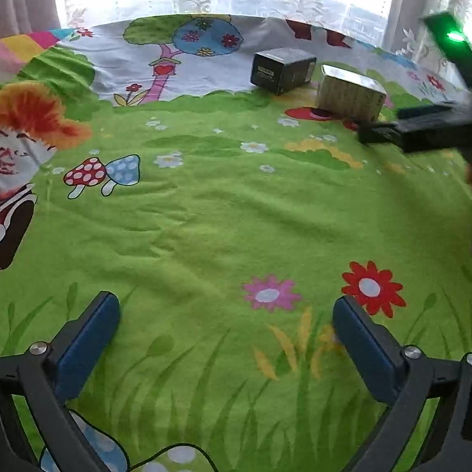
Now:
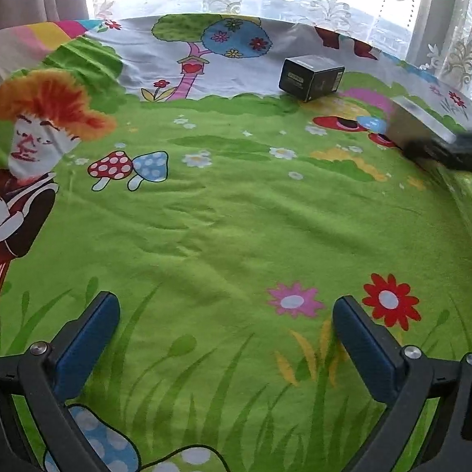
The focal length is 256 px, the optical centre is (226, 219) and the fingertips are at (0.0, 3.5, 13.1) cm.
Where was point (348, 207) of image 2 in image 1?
[322, 196]
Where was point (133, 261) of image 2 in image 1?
[109, 264]
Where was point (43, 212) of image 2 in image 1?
[23, 223]
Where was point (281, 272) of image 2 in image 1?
[255, 265]
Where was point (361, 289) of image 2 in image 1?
[339, 278]
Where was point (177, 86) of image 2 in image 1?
[150, 89]
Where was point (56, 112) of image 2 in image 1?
[32, 124]
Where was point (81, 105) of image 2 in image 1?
[56, 115]
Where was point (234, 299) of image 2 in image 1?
[208, 296]
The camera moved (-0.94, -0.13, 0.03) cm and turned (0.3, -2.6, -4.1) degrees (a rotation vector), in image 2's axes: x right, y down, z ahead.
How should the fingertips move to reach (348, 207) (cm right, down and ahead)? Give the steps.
Same point in image 1: (322, 196)
Lens distortion: too large to triangulate
Estimated depth ≈ 15.7 cm
Right of the camera ≈ 8.1 cm
Down from the camera ≈ -0.8 cm
Offset = (right, down, depth) - fingertips = (8.1, -0.8, 15.7) - (0.0, 3.5, 13.1) = (8.1, -4.3, 2.6) cm
Would the fingertips close on that exact spot? no
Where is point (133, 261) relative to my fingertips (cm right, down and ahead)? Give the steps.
Same point in image 1: (109, 264)
Lens distortion: too large to triangulate
Estimated depth ≈ 12.9 cm
Right of the camera ≈ -4.9 cm
Down from the camera ≈ 2.2 cm
Offset = (right, down, depth) - fingertips = (-4.9, 2.2, 12.9) - (0.0, 3.5, 13.1) = (-4.9, -1.3, -0.2) cm
Would the fingertips close on that exact spot? maybe
